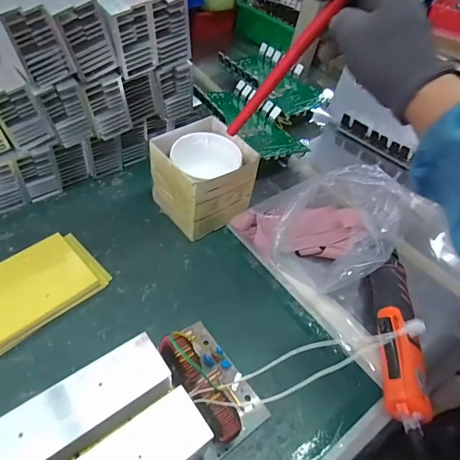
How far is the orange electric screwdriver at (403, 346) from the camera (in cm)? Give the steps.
Edge pixels: (383, 264), (412, 431)
Actual span across the line of sight: about 18.7 cm
Span in the image = sqrt((412 - 383)^2 + (431 - 264)^2) = 169 px
Focal length: about 360 px
Distance = focal length * actual span / span in the image = 360 * 18.7 / 169 = 39.8 cm
